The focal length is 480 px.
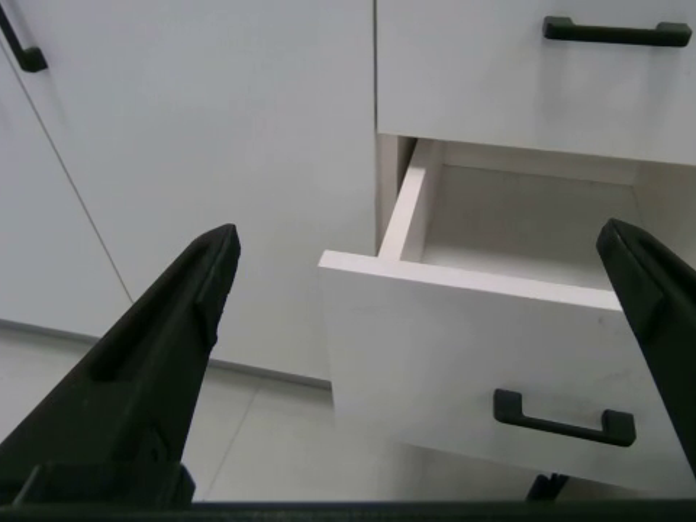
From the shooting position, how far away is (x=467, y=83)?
0.386 m

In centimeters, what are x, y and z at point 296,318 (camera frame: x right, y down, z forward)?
(-6.4, 7.3, 61.5)

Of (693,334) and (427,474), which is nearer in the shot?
(693,334)

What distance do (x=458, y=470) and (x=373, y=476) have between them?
129 millimetres

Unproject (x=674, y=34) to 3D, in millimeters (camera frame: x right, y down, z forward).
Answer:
(230, -160, 317)

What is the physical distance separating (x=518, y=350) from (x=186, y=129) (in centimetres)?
37.2

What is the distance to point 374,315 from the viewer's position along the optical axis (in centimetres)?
30.7

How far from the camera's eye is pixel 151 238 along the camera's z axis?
22.89 inches

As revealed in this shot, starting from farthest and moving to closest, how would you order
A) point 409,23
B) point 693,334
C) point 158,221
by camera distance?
point 158,221 → point 409,23 → point 693,334

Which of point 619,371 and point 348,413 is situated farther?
point 348,413

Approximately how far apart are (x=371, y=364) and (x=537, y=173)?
454mm

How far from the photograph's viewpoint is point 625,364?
0.919 ft

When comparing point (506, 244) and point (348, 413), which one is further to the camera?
point (506, 244)

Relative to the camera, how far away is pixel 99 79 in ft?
1.538

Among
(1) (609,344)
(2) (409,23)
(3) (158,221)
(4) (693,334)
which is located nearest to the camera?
(4) (693,334)

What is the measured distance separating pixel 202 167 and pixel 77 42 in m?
0.148

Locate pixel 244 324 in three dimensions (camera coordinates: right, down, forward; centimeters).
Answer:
(-13.6, 8.3, 64.3)

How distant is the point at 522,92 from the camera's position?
38.0cm

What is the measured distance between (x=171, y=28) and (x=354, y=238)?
25.2 centimetres

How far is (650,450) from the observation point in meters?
0.332

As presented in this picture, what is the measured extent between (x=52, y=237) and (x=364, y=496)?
54.9 centimetres

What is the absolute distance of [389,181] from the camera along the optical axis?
0.464 meters

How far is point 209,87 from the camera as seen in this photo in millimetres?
445
